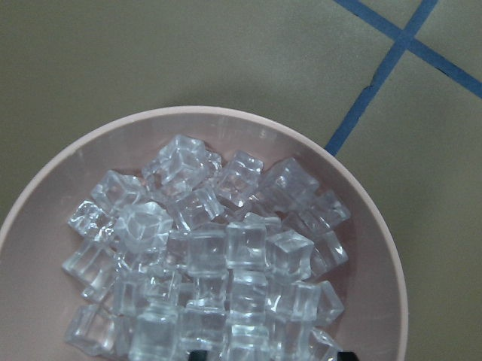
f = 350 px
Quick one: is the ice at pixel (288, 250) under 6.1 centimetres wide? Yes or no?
yes
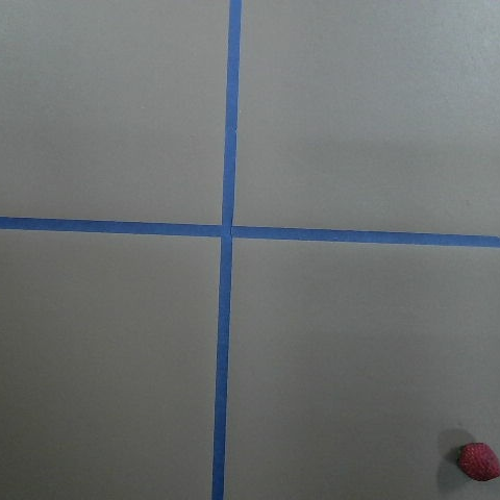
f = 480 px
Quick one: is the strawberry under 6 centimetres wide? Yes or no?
yes
